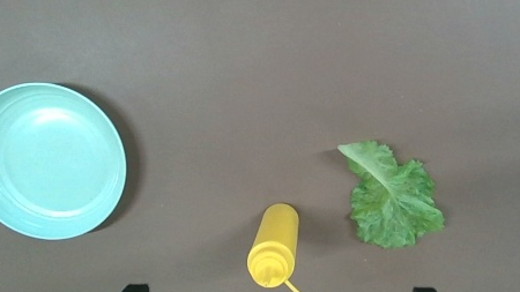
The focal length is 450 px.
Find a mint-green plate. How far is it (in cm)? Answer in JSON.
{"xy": [43, 161], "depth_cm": 56.7}
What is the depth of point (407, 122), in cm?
56.7
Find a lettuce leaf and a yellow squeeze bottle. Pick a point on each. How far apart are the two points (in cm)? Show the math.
Lettuce leaf: pixel (395, 202), depth ≈ 56.3 cm
Yellow squeeze bottle: pixel (274, 244), depth ≈ 45.3 cm
Difference in the image plane ≈ 14.5 cm
Depth difference = 56.3 - 45.3 = 11.0 cm
Distance = √(difference in the image plane² + depth difference²) = √(14.5² + 11.0²) = 18.2 cm
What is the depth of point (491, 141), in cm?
57.1
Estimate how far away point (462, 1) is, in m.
0.543
